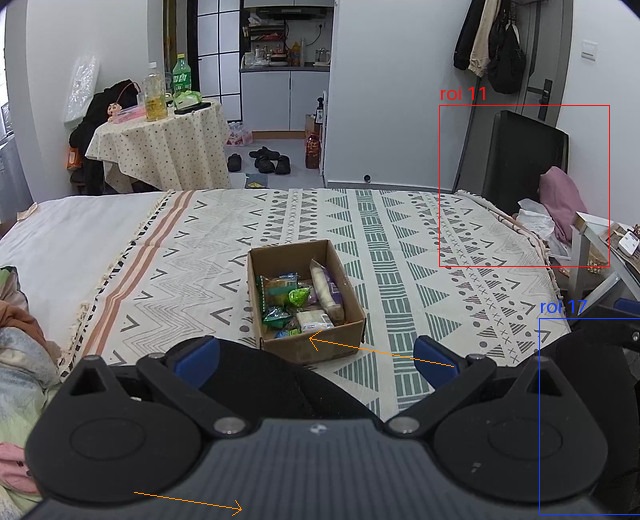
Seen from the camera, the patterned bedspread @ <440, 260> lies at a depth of 0.674 meters.
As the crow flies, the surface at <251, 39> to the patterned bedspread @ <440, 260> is 3.094 meters.
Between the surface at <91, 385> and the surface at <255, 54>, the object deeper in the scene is the surface at <255, 54>.
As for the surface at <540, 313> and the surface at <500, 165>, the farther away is the surface at <500, 165>.
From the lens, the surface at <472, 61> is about 1.125 meters away.
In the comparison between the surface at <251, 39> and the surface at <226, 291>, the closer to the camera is the surface at <226, 291>.
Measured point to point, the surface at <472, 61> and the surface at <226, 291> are 1.595 meters apart.
